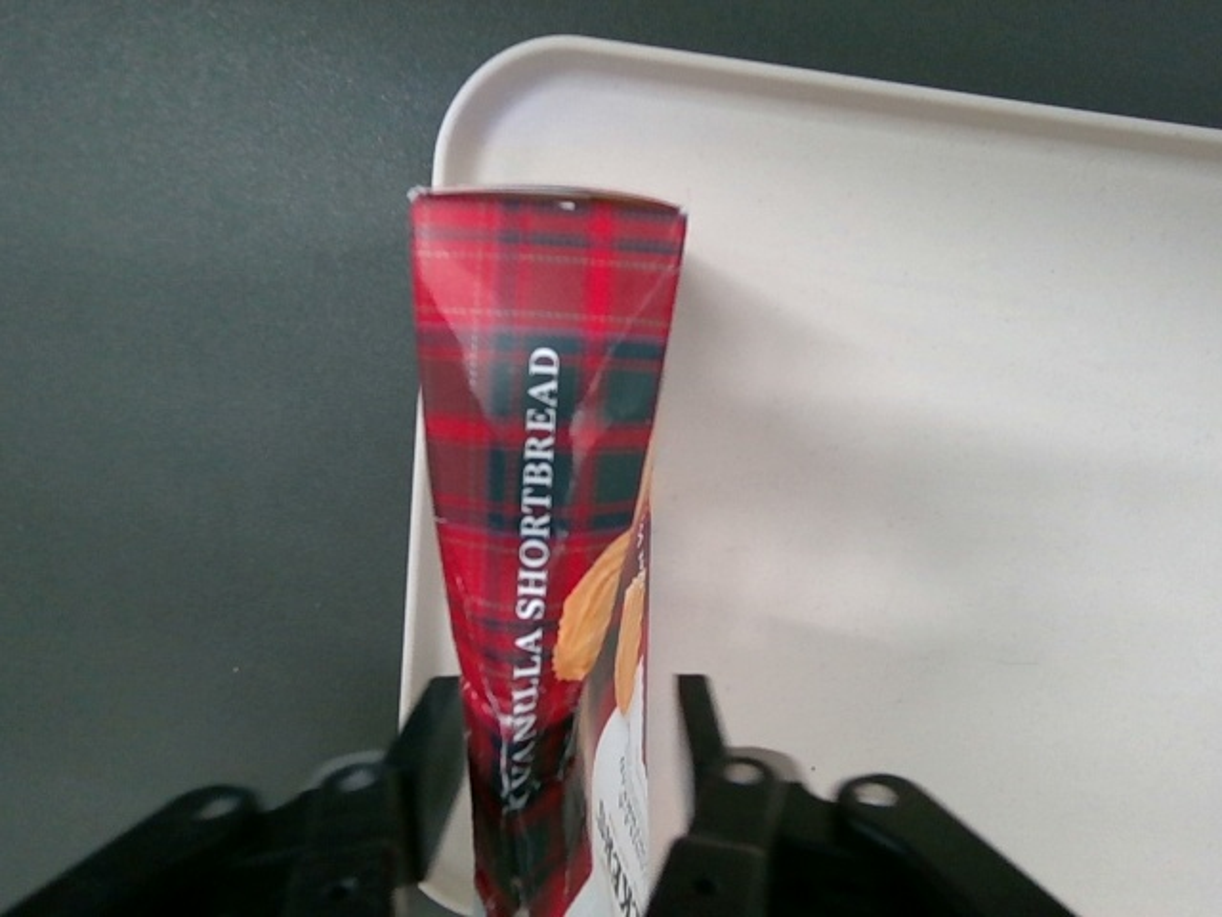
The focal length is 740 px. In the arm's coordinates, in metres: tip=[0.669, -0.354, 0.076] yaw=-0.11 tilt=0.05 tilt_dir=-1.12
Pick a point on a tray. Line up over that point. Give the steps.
Tray: at (917, 383)
Where the gripper would land: (561, 705)
Gap right in the picture ≈ 0.106 m
Gap up in the picture ≈ 0.063 m
Picture right, in the arm's axes = (cos(yaw), sin(yaw)) = (cos(-0.11), sin(-0.11)) = (0.994, -0.110)
Picture up, in the arm's axes = (-sin(yaw), cos(yaw)) = (0.110, 0.994)
Move = gap right * picture right + gap up * picture up = 0.106 * (0.994, -0.110) + 0.063 * (0.110, 0.994) = (0.112, 0.051) m
New position = tip + move = (0.669, -0.354) + (0.112, 0.051) = (0.781, -0.303) m
Distance to move = sqrt(0.112^2 + 0.051^2) = 0.123 m
Lined up to begin with (within 0.02 m)? 0.123 >= 0.02, so no
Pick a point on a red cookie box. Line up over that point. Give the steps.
Red cookie box: at (543, 442)
Where the gripper would land: (561, 705)
Gap right in the picture ≈ 0.002 m
Gap up in the picture ≈ 0.067 m
Picture right, in the arm's axes = (cos(yaw), sin(yaw)) = (cos(-0.11), sin(-0.11)) = (0.994, -0.110)
Picture up, in the arm's axes = (-sin(yaw), cos(yaw)) = (0.110, 0.994)
Move = gap right * picture right + gap up * picture up = 0.002 * (0.994, -0.110) + 0.067 * (0.110, 0.994) = (0.009, 0.066) m
New position = tip + move = (0.669, -0.354) + (0.009, 0.066) = (0.678, -0.288) m
Distance to move = sqrt(0.009^2 + 0.066^2) = 0.067 m
Lined up to begin with (within 0.02 m)? 0.067 >= 0.02, so no
